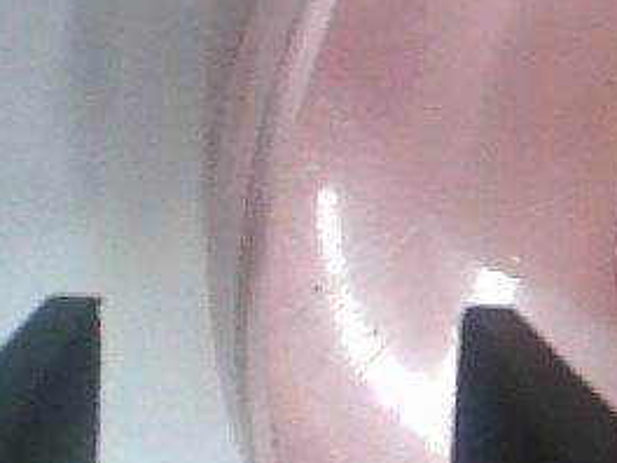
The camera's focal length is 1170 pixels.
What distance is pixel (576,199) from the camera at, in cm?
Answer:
18 centimetres.
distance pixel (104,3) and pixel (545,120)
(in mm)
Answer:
68 millimetres.
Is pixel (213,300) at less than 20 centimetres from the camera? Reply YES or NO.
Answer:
YES.
